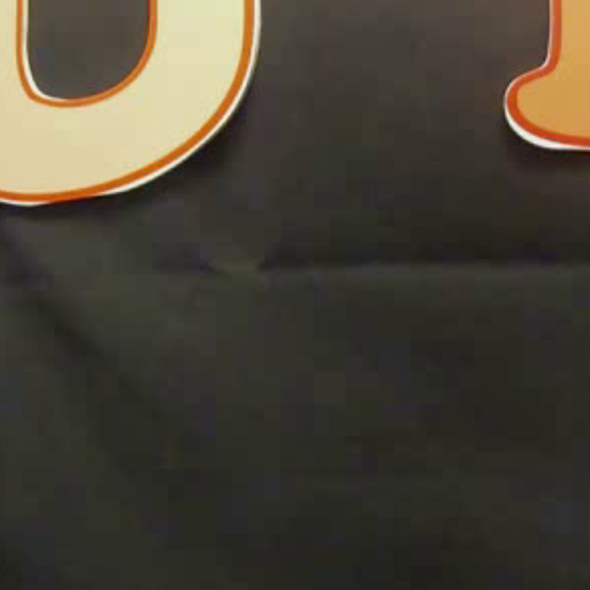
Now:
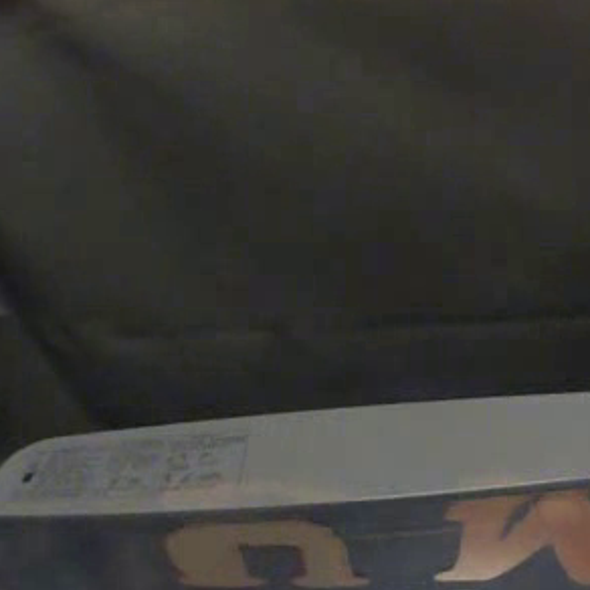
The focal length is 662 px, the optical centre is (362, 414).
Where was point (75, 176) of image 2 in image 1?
[62, 474]
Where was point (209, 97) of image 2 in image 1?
[223, 416]
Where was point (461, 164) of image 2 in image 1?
[528, 527]
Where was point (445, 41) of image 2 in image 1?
[532, 377]
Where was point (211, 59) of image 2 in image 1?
[227, 367]
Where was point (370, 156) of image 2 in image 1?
[419, 512]
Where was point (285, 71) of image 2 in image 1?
[322, 398]
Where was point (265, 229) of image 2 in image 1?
[285, 574]
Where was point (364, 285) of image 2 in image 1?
out of view
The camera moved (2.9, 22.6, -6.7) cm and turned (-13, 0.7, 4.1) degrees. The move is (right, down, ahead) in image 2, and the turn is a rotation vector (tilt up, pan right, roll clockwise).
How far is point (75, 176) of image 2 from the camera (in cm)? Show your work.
Same point in image 1: (62, 474)
Lens distortion: too large to triangulate
Depth ≈ 56.6 cm
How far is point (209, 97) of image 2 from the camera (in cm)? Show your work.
Same point in image 1: (223, 416)
Lens distortion: too large to triangulate
Depth ≈ 51.0 cm
